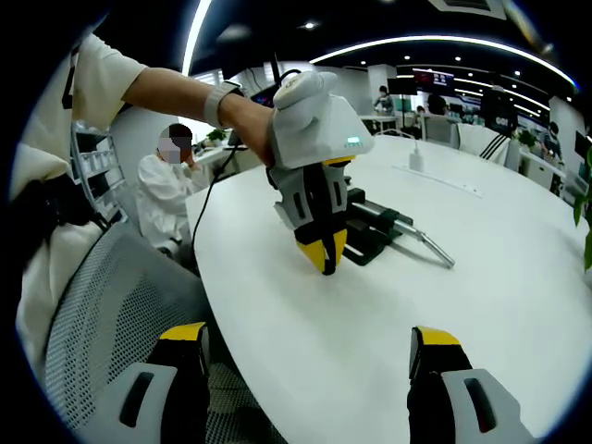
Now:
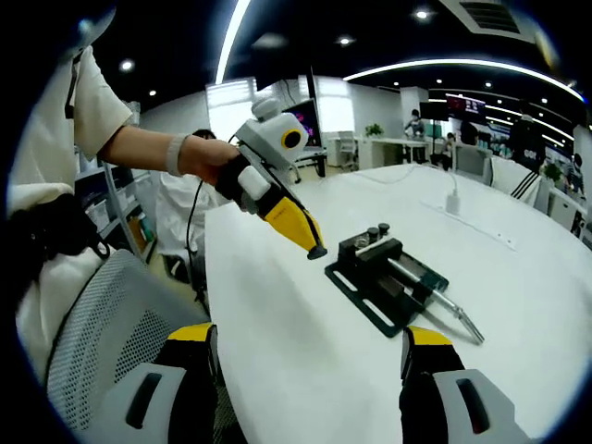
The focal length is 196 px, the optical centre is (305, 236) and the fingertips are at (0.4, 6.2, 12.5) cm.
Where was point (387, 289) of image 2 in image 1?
[352, 225]
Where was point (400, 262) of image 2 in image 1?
[363, 205]
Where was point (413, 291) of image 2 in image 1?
[377, 226]
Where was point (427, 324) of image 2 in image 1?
[397, 254]
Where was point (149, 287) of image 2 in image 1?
[145, 253]
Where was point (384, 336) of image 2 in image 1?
[355, 264]
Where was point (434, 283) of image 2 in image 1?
[394, 215]
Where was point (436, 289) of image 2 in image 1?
[397, 220]
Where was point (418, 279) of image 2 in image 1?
[379, 213]
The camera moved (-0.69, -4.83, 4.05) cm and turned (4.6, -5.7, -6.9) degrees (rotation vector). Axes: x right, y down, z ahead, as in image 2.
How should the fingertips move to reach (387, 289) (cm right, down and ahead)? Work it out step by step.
Same point in image 1: (352, 225)
Lens distortion: too large to triangulate
Estimated depth ~ 22.0 cm
Right of the camera ~ 10.0 cm
Down from the camera ~ 6.5 cm
Offset = (right, down, depth) - fingertips = (10.0, 6.5, 22.0) - (0.4, 6.2, 12.5) = (9.6, 0.3, 9.5) cm
Is that point where the fingertips would close? no
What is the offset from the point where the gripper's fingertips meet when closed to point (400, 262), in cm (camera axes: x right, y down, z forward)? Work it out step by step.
Same point in image 1: (363, 205)
Lens distortion: too large to triangulate
Estimated depth ~ 25.6 cm
Right of the camera ~ 13.5 cm
Down from the camera ~ 3.7 cm
Offset = (right, down, depth) - fingertips = (13.5, 3.7, 25.6) - (0.4, 6.2, 12.5) = (13.1, -2.5, 13.1) cm
Is that point where the fingertips would close? no
